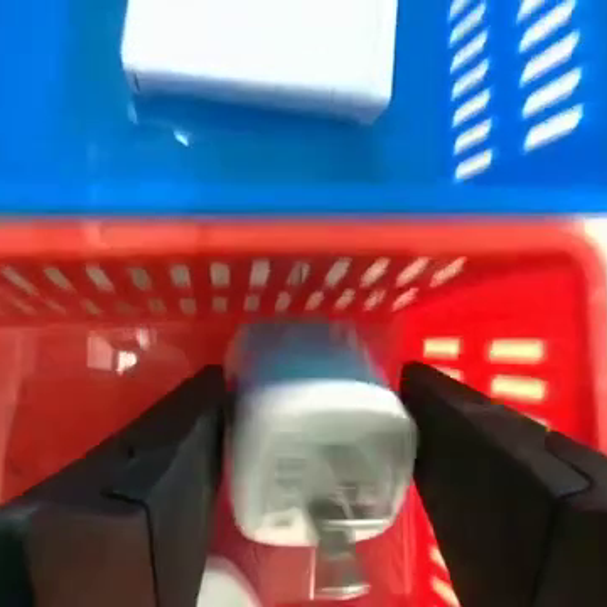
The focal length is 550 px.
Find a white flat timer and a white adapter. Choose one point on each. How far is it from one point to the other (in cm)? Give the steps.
White flat timer: at (260, 59), depth: about 12.7 cm
White adapter: at (317, 445), depth: about 8.4 cm
Difference in the image plane: about 7.8 cm
Depth difference = 12.7 - 8.4 = 4.3 cm
Distance = sqrt(difference in the image plane^2 + depth difference^2) = sqrt(7.8^2 + 4.3^2) = 8.9 cm
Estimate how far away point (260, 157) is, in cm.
14.0
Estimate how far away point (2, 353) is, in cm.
13.0
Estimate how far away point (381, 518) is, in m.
0.088
